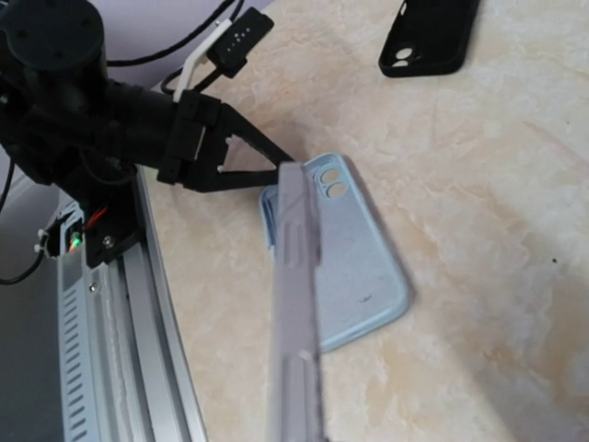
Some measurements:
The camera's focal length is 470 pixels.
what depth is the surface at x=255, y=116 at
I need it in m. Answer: From where the picture was taken, the surface at x=255, y=116 is about 0.459 m away.
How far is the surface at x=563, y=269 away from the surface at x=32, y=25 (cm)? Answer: A straight line from the surface at x=563, y=269 to the surface at x=32, y=25 would be 33.2 cm long.
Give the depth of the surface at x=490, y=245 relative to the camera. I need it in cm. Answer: In this image, the depth of the surface at x=490, y=245 is roughly 27.1 cm.
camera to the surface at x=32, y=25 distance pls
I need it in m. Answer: In camera coordinates, the surface at x=32, y=25 has a depth of 0.238 m.
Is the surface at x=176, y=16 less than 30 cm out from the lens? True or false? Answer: False
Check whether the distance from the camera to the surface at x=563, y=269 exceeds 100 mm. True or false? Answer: True
